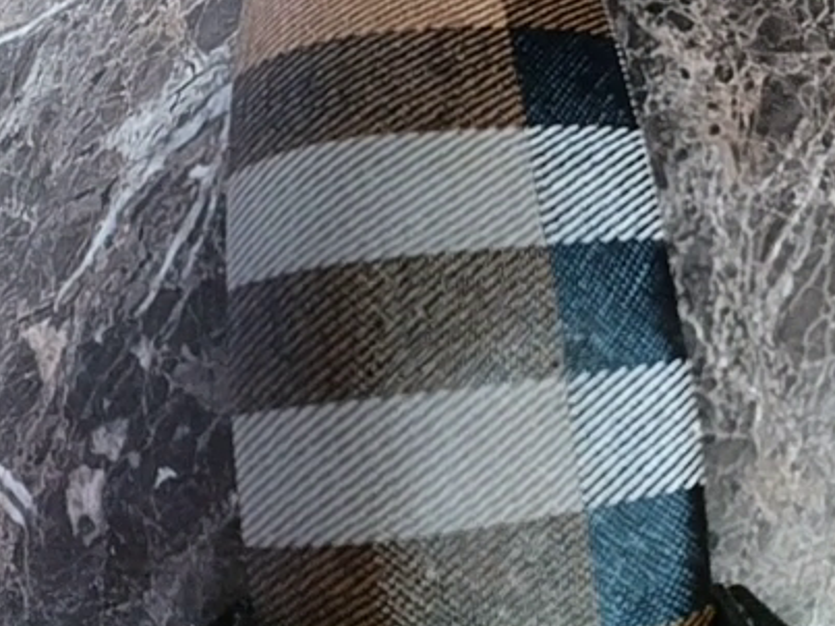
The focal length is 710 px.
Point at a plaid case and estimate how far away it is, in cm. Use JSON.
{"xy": [473, 504], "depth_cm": 7.9}
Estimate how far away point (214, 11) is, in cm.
15.4
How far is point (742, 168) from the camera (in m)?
0.120
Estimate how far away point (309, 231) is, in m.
0.090
